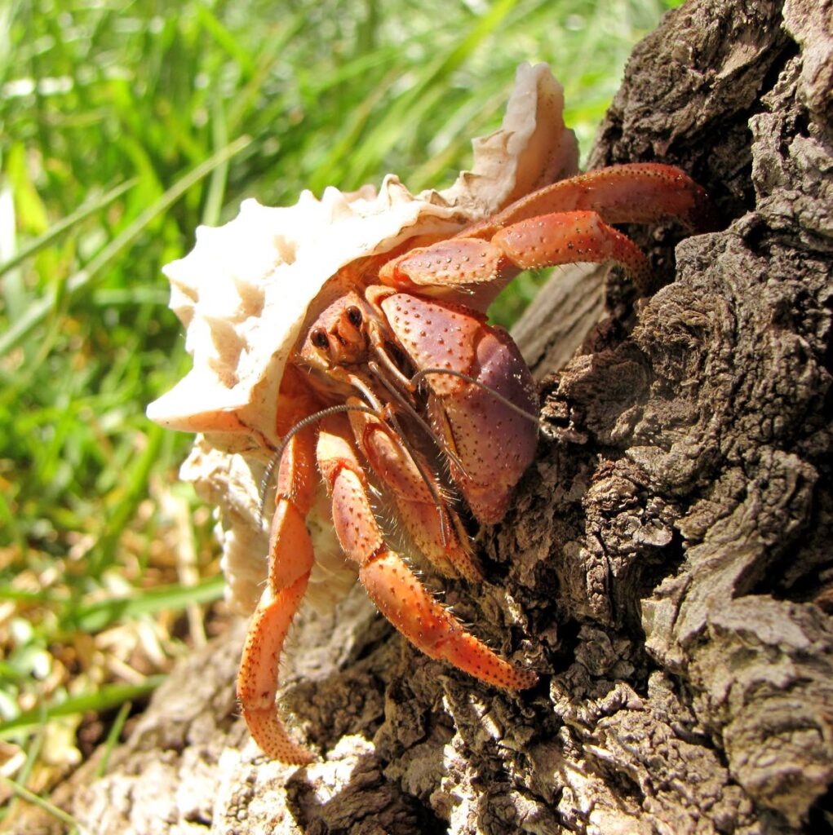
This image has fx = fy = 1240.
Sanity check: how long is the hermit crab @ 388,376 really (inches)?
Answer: 2.7 in
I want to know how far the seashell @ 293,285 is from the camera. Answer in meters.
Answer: 0.122 m
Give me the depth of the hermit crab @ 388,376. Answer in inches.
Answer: 4.8 in
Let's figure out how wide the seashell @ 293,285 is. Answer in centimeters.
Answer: 3.8 cm
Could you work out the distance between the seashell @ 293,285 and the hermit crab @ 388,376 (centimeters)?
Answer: 1.3 cm
